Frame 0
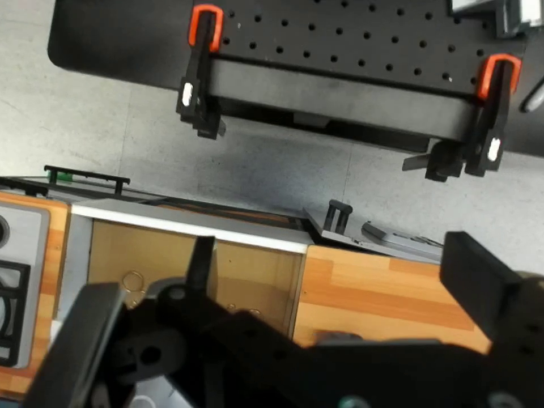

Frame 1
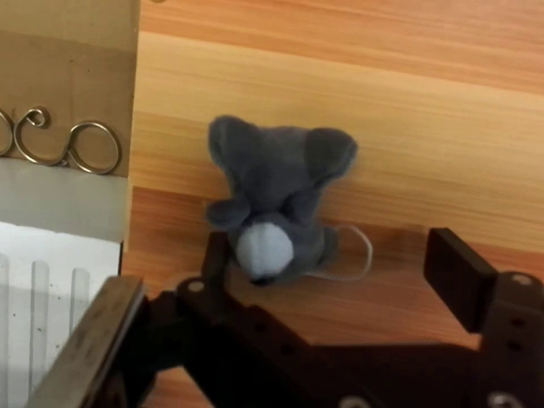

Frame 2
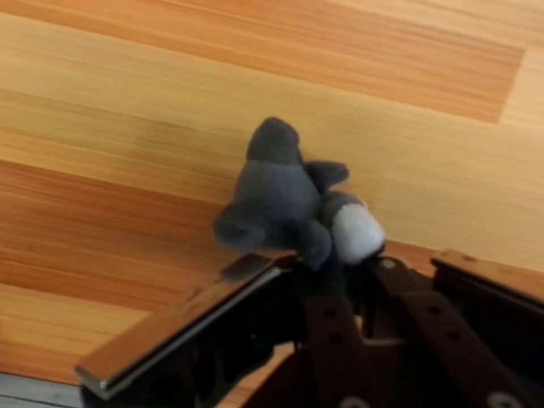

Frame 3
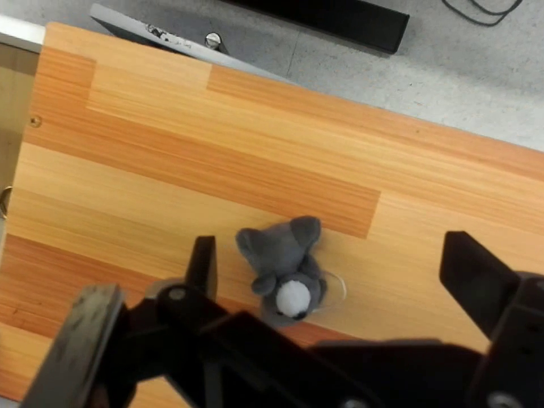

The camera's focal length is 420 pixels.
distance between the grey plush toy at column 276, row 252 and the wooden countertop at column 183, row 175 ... 3 inches
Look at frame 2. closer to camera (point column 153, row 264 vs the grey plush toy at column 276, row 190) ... the grey plush toy at column 276, row 190
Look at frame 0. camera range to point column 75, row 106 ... 46 inches
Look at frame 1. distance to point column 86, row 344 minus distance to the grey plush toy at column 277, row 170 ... -2 inches
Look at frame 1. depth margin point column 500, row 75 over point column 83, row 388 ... 3 inches
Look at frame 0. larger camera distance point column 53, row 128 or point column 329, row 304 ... point column 53, row 128
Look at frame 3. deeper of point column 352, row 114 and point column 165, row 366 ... point column 352, row 114
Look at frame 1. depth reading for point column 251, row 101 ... 6 inches
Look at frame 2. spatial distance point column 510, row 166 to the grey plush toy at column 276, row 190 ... 4 inches
